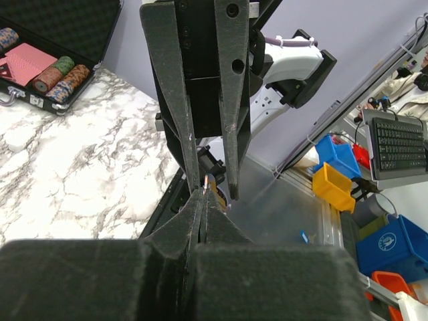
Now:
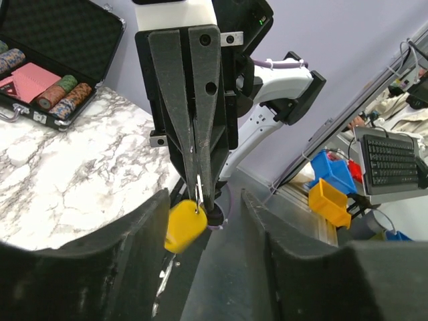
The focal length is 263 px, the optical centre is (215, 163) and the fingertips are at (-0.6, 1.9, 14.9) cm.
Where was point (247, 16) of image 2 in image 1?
out of view
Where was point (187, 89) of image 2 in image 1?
[194, 69]
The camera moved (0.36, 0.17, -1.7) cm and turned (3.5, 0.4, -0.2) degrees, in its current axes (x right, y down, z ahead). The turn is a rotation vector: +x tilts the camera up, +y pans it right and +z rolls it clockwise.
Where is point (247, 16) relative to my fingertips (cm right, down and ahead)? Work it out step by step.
In image 1: out of view, so can't triangulate
Estimated depth ~ 25.0 cm
Right of the camera ~ 3.0 cm
Down from the camera ~ -14.2 cm
From the fingertips = (right, down, depth) - fingertips = (3.0, -14.2, 25.0) - (-0.6, 1.9, 14.9) = (3.6, -16.1, 10.1) cm
Is that point where the fingertips would close? no
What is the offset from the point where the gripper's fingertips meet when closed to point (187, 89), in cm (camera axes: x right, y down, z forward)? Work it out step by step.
In image 1: (194, 69)
Lens distortion: small
Corrected for the turn = (194, 69) rotated by (-3.5, -0.4, 0.2) degrees = (193, 87)
Disparity in x = 193 - 187 = 6 px, too small to triangulate
Estimated depth ~ 18.6 cm
Right of the camera = (x - centre x) * depth / focal length = (187 - 215) * 18.6 / 263 = -2.0 cm
Down from the camera = (y - centre y) * depth / focal length = (89 - 163) * 18.6 / 263 = -5.2 cm
From the fingertips = (right, down, depth) - fingertips = (-2.0, -5.2, 18.6) - (-0.6, 1.9, 14.9) = (-1.4, -7.1, 3.7) cm
Is that point where the fingertips would close? no
